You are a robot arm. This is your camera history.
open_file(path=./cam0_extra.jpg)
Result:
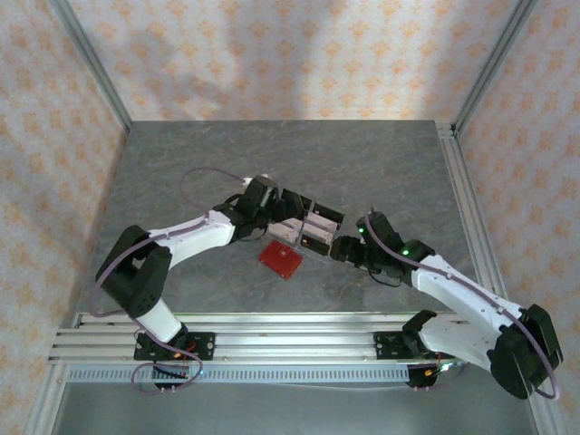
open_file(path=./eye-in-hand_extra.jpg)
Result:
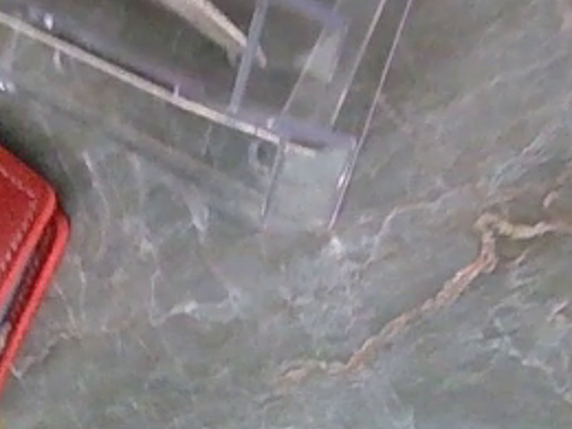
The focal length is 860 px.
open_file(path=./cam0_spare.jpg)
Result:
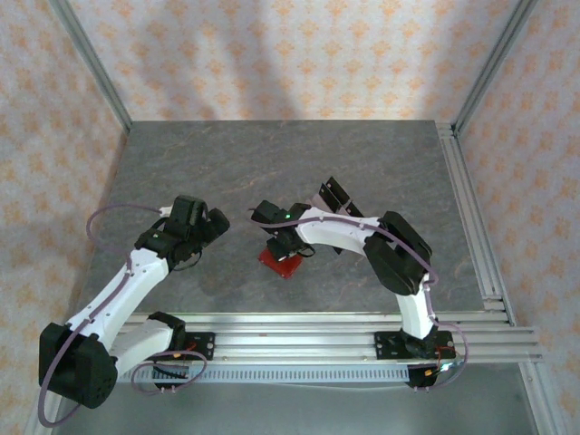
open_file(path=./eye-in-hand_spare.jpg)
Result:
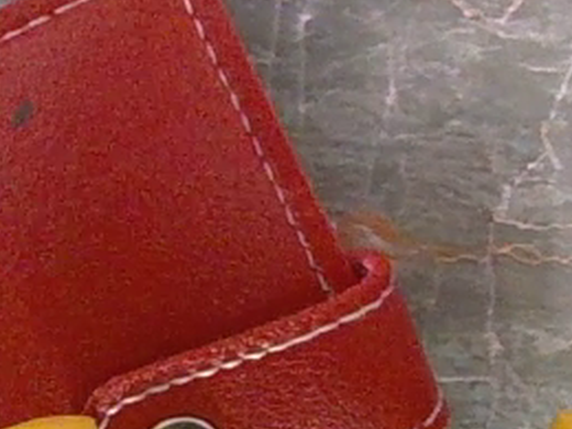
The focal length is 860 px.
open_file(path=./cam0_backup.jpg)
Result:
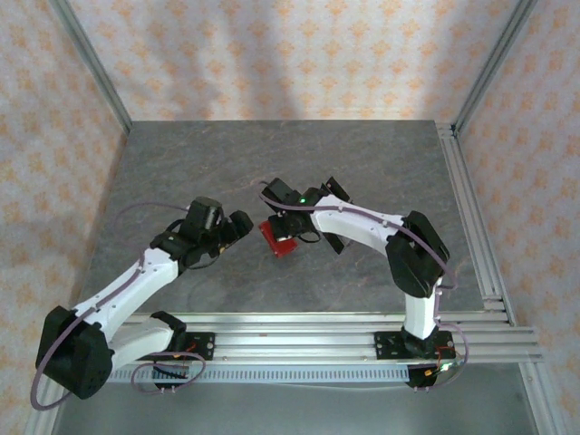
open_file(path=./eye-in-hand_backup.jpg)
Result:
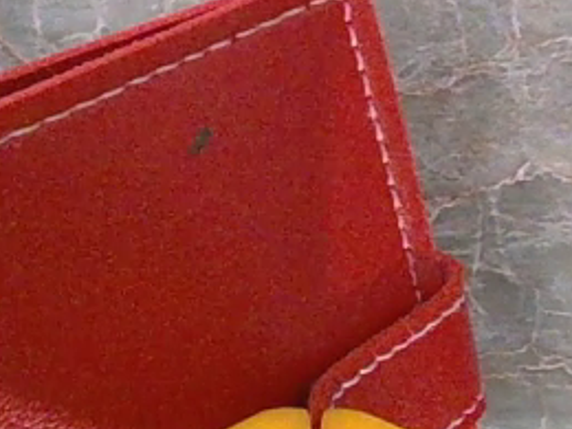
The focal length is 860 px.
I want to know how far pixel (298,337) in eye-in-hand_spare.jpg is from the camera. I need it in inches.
3.7 in
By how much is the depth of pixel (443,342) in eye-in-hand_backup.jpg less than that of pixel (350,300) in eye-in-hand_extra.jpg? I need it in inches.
3.2 in
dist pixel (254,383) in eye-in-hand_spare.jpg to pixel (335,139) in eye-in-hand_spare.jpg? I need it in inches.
1.2 in
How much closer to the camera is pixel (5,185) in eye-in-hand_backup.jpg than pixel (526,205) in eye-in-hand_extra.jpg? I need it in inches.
3.4 in
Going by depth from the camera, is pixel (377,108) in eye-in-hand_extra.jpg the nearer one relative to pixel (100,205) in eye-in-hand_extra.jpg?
yes
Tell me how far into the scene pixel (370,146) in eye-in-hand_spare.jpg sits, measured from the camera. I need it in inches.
4.2 in
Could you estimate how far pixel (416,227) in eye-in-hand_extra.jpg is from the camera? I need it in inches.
7.0 in
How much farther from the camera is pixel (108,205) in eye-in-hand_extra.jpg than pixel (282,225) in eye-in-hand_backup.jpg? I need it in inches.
4.8 in
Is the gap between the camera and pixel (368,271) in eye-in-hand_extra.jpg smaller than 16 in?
yes
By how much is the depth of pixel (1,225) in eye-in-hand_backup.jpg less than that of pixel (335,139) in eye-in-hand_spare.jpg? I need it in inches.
1.0 in
